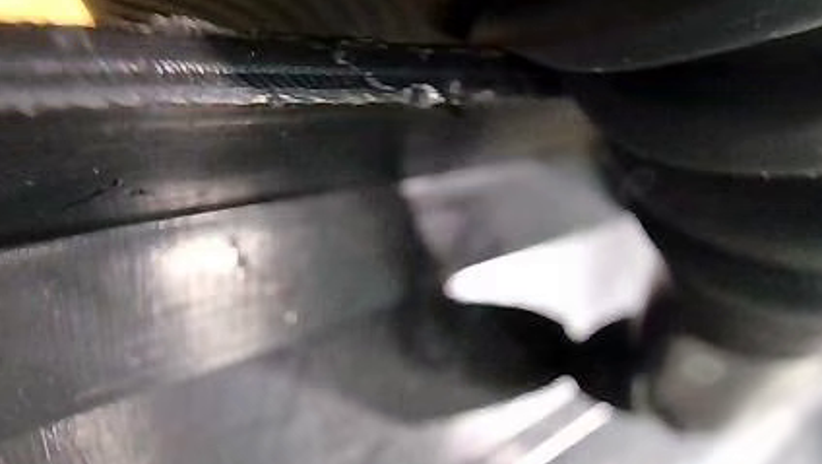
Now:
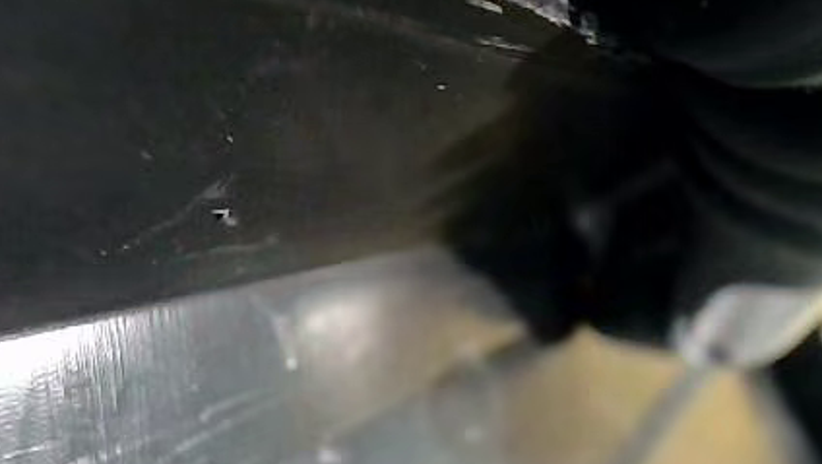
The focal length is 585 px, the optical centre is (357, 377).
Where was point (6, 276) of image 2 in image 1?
out of view
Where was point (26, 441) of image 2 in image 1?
out of view
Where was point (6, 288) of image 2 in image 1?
out of view
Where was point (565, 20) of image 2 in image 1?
on the gripper
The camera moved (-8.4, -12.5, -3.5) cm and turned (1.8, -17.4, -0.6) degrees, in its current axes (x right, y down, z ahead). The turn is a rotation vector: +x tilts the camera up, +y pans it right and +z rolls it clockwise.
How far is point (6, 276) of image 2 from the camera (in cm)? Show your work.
In image 1: out of view, so can't triangulate
Depth by eye ≈ 7.2 cm
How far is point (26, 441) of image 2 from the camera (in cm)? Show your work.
In image 1: out of view, so can't triangulate
Depth by eye ≈ 7.3 cm
